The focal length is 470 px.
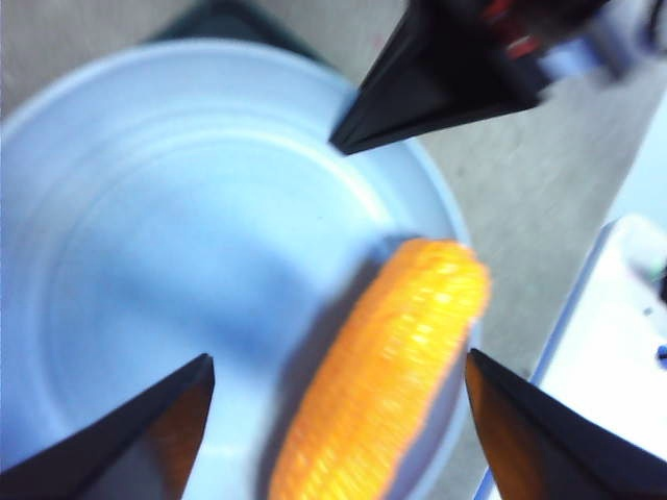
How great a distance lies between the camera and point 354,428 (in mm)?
218

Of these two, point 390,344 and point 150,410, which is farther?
point 390,344

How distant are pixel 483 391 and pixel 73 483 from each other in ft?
0.265

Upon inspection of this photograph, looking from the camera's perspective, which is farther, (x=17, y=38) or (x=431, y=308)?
(x=17, y=38)

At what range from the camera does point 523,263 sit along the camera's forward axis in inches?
15.18

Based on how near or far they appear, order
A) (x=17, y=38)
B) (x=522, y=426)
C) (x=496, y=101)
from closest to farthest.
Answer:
(x=522, y=426) < (x=496, y=101) < (x=17, y=38)

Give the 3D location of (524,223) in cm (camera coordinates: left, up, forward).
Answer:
(-15.4, 2.3, 39.9)

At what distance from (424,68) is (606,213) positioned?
1.000 ft

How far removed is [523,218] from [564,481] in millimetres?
349

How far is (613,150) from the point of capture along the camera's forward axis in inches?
17.87

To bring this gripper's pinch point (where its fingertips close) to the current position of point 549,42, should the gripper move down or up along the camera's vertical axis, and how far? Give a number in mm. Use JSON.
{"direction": "up", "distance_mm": 105}

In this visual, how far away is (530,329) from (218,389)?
0.249 meters

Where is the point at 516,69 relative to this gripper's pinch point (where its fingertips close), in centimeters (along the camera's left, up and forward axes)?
(-6.6, 10.0, 6.0)

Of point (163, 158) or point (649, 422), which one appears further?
point (649, 422)

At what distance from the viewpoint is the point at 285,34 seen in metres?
0.384

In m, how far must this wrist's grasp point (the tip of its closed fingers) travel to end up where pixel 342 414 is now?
0.109

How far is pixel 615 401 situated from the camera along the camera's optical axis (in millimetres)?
361

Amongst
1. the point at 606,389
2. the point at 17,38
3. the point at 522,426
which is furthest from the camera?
the point at 606,389

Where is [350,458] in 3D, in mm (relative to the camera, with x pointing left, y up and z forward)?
(-4, -94, 215)

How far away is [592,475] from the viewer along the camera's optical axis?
7.0 centimetres

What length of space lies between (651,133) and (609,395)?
0.911 feet

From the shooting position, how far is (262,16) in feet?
1.258

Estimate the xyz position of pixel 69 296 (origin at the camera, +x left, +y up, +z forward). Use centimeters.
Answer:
(11.3, -1.9, 19.7)

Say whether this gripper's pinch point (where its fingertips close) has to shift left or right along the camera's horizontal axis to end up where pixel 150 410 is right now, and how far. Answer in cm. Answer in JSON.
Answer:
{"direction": "left", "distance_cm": 3.8}

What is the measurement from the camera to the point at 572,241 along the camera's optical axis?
1.331 feet

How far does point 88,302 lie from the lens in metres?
0.200

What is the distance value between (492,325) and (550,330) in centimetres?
5.0
